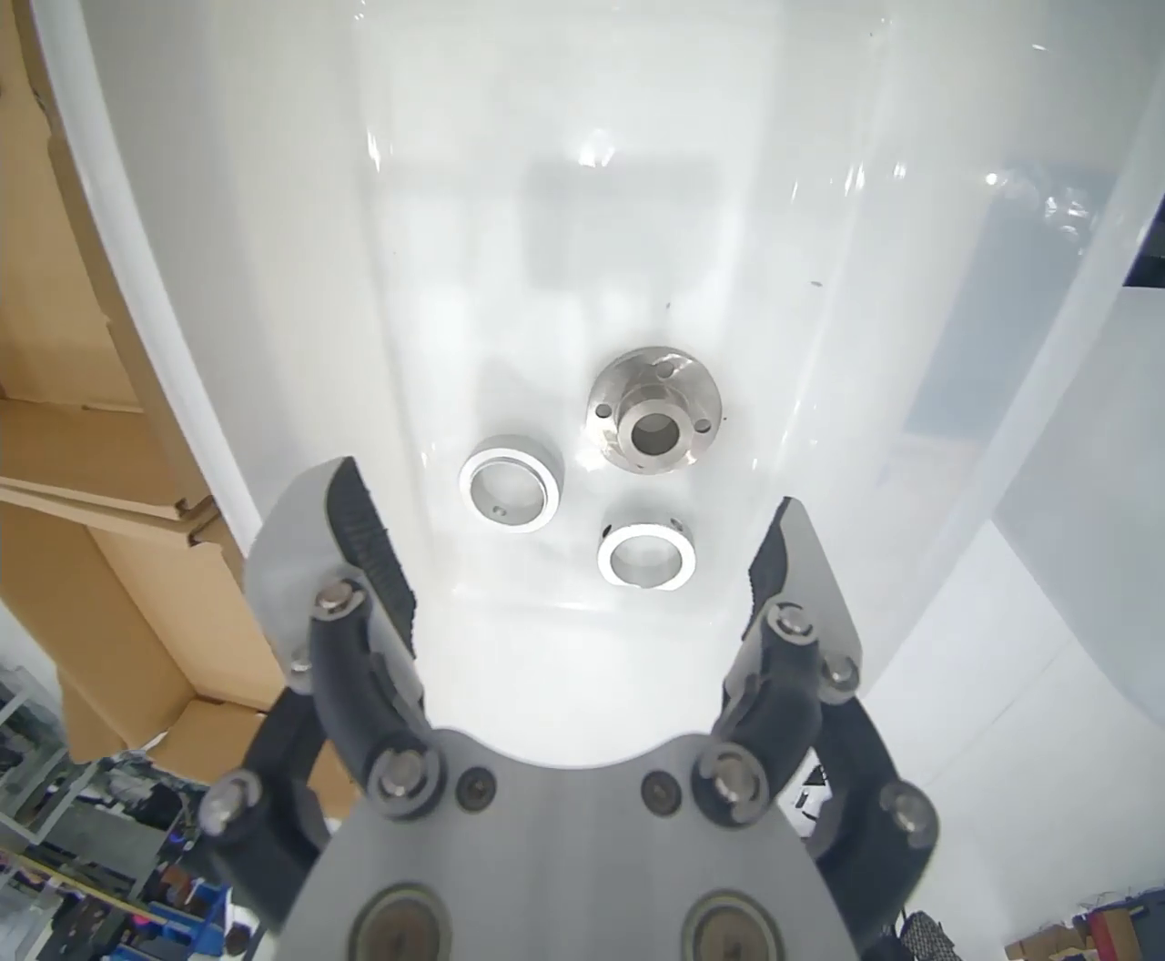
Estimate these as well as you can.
How much jaw opening does the flange at (653, 405) require? -> roughly 0.055 meters
Please tell me the depth of the flange at (653, 405) as seen from the camera. -> roughly 0.163 meters
